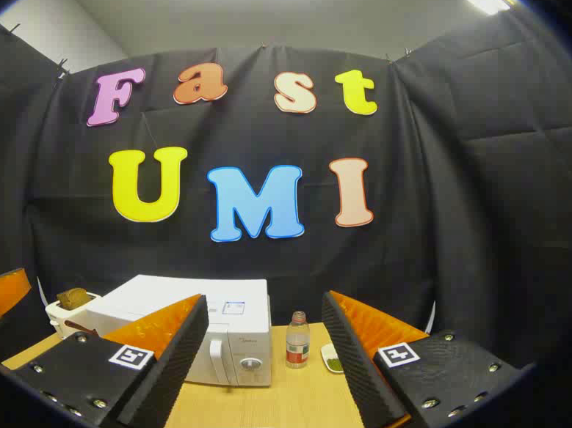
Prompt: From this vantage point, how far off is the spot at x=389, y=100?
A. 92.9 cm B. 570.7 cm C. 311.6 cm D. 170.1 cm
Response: A

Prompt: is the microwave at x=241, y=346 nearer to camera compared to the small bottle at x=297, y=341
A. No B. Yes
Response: B

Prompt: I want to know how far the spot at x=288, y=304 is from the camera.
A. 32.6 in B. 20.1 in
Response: A

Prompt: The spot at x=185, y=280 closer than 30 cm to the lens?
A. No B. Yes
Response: A

